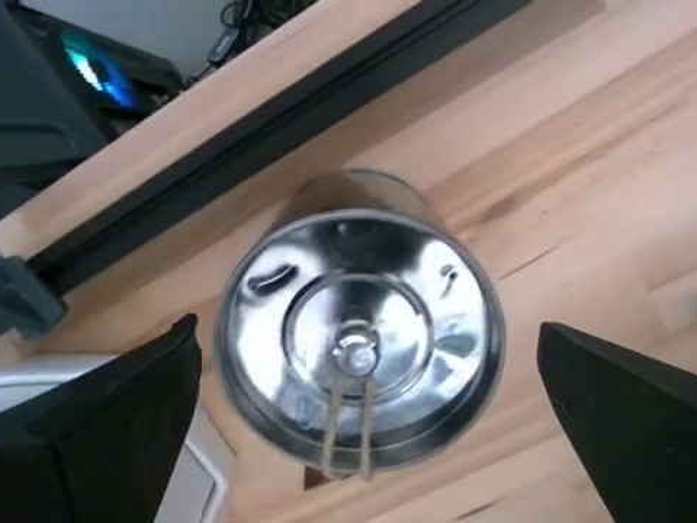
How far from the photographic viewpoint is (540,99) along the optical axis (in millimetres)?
187

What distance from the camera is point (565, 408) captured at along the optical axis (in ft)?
0.32

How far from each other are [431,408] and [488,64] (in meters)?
0.13

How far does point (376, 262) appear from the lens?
116 millimetres

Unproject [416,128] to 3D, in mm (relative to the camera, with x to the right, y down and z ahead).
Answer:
(27, -54, 191)

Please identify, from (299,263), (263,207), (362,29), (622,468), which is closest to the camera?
(622,468)

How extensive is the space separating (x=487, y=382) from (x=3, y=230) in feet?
0.70

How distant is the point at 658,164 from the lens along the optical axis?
19.4cm

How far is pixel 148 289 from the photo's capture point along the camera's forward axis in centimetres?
21.1

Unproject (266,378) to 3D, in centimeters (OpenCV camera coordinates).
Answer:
(-2.2, 3.2, 12.6)

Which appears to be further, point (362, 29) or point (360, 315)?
point (362, 29)

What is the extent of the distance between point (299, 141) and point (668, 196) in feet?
0.50

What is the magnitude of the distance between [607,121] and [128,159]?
196mm

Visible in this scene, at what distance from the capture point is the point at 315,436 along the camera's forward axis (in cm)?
13.0

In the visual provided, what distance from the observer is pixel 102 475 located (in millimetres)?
66

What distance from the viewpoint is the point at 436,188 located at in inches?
7.78

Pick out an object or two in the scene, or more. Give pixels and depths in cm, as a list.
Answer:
- shiny silver candle stick holder (359, 342): 11.6 cm

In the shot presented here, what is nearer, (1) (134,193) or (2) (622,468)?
(2) (622,468)
